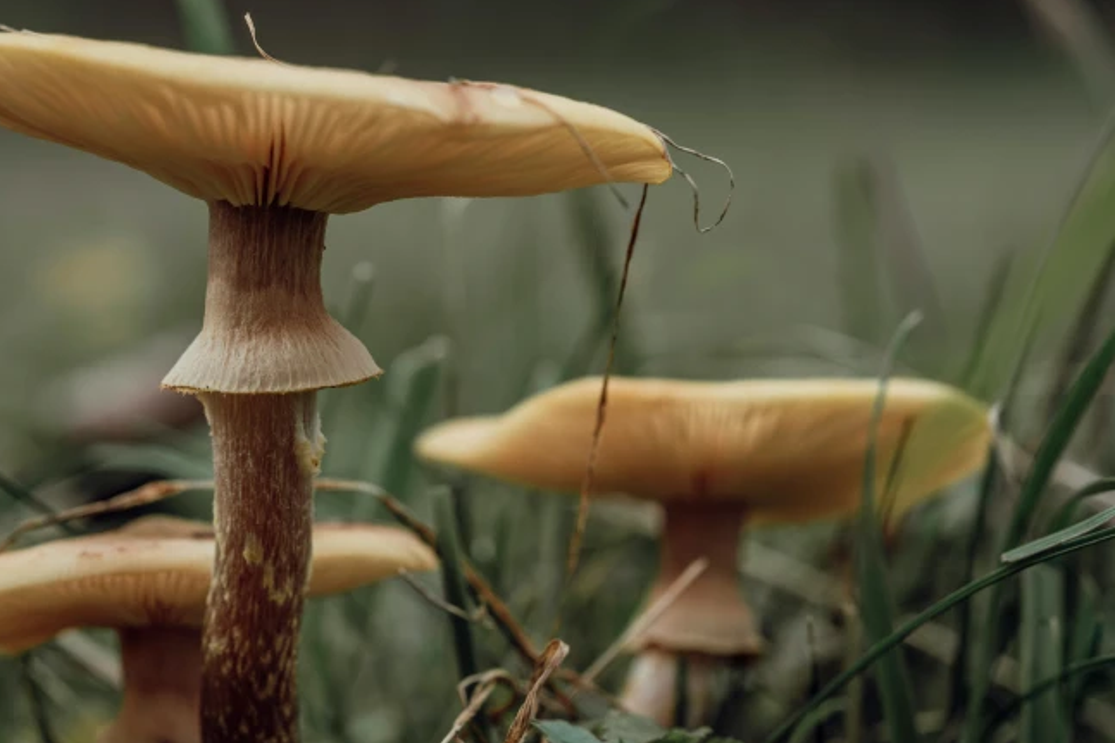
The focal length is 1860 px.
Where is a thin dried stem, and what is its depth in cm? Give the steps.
Position in the image: (604, 402)
Edge pixels: (555, 630), (645, 188)
Size in the image = sqrt((645 - 555)^2 + (630 - 188)^2) = 451 px
Actual size: about 5.0 cm
Distance = focal length * actual size / size in the image = 1860 * 5.0 / 451 = 20.6 cm
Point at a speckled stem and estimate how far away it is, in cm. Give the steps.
Position in the image: (693, 614)
Edge pixels: (669, 724), (717, 502)
Size in the image = sqrt((717 - 669)^2 + (724 - 502)^2) = 227 px
Actual size: about 3.2 cm
Distance = focal length * actual size / size in the image = 1860 * 3.2 / 227 = 26.2 cm
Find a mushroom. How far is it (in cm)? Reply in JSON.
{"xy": [273, 281], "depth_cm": 19.2}
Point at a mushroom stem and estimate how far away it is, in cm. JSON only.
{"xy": [257, 595], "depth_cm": 19.5}
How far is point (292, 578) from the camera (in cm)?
19.7
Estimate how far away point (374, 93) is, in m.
0.160
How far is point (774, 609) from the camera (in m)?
0.323
